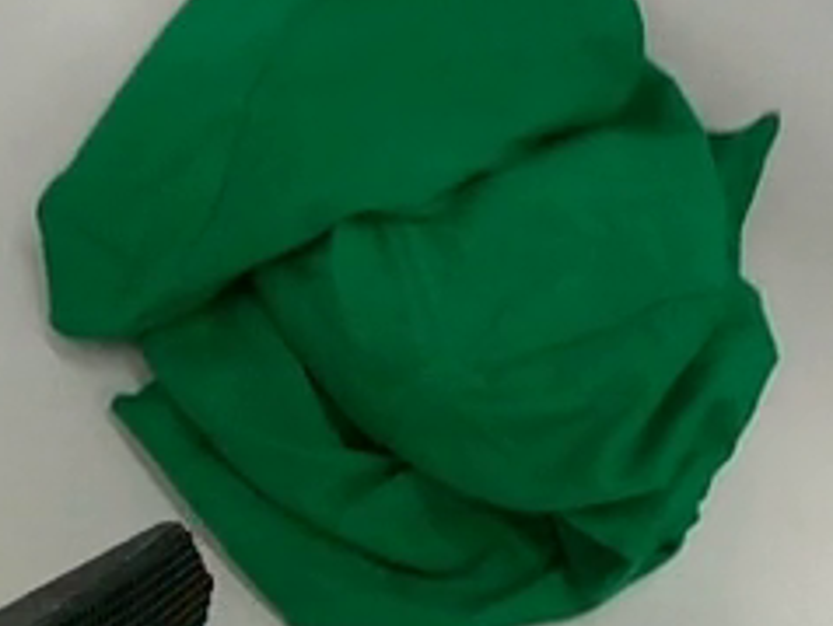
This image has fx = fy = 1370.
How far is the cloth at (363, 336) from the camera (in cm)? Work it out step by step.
Real size ≈ 22.2 cm
Edge pixels: (186, 503), (653, 65)
Size in pixels = √((653 − 186)² + (503 − 65)²) = 640 px
Distance = focal length × real size / size in pixels = 1370 × 22.2 / 640 = 47.5 cm
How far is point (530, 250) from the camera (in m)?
0.439
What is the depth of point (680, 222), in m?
0.451
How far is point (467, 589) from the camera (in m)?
0.450
